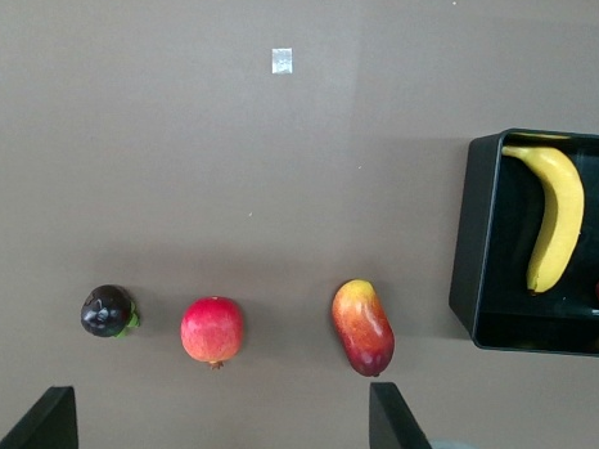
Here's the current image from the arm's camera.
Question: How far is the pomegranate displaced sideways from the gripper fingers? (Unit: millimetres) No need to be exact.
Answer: left by 42

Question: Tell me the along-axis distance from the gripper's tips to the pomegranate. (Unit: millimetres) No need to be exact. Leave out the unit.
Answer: 410

